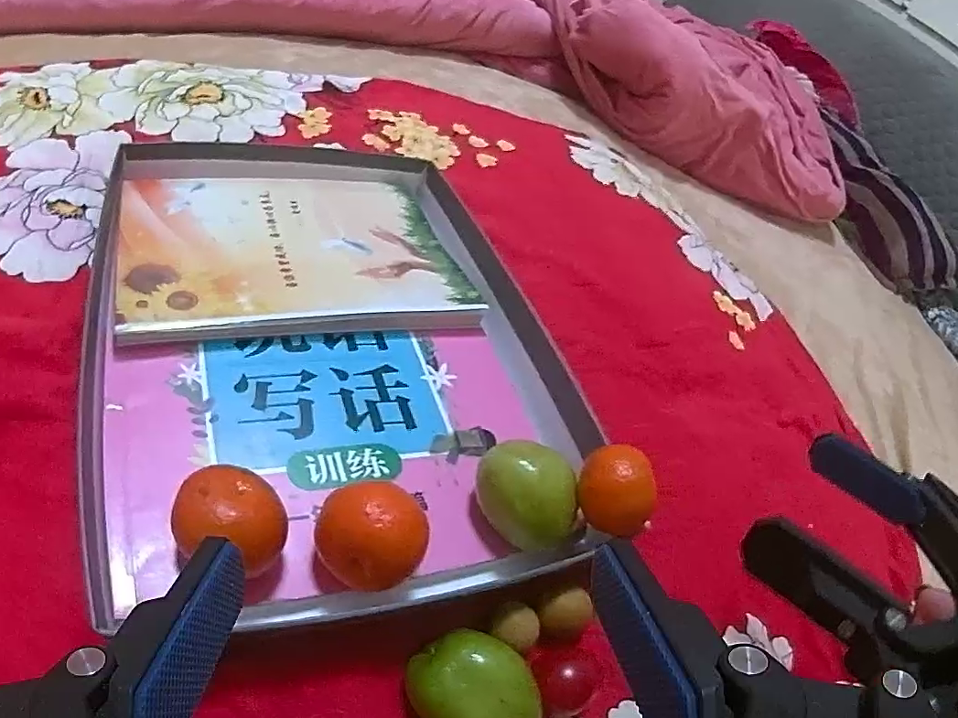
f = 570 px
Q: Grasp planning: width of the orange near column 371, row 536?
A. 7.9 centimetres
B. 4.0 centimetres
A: B
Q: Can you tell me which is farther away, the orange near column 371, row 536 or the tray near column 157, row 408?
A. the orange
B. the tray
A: B
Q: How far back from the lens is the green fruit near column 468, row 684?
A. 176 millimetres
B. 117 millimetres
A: A
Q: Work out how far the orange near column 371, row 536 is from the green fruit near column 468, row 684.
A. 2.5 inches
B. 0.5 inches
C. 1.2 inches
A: A
